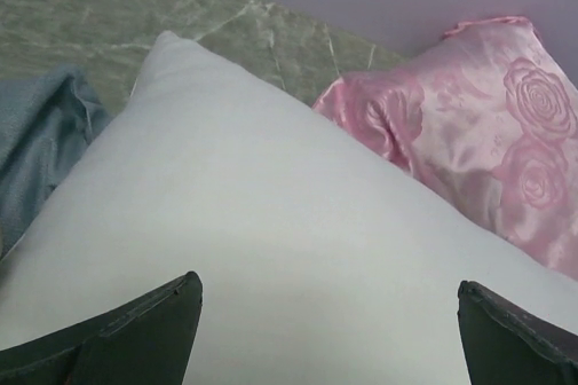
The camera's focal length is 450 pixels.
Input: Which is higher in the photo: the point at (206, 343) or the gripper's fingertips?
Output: the gripper's fingertips
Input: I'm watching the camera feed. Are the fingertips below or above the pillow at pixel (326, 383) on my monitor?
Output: above
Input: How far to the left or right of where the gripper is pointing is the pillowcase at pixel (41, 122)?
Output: left: 9.5 inches
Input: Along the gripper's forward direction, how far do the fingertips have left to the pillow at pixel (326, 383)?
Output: 0.9 inches
